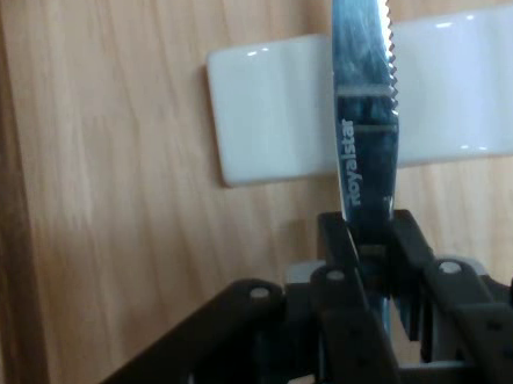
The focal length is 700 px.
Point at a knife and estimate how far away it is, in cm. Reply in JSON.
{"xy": [366, 117], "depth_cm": 18.5}
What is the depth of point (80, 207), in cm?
24.6
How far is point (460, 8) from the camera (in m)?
0.222
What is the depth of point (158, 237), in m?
0.239
